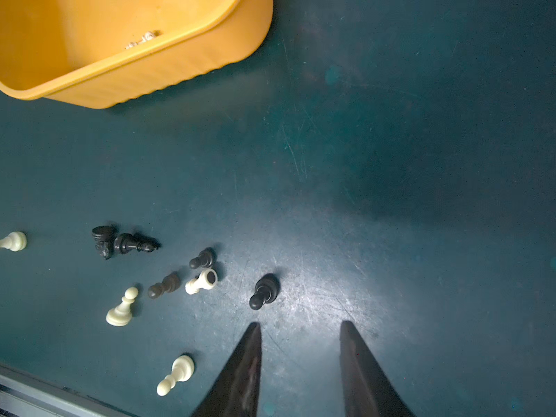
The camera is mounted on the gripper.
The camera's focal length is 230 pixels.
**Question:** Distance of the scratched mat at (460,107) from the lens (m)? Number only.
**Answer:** 0.17

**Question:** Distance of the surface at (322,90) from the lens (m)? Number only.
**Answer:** 0.20

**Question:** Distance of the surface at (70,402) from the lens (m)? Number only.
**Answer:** 0.29

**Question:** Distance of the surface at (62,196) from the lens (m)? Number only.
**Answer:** 0.29

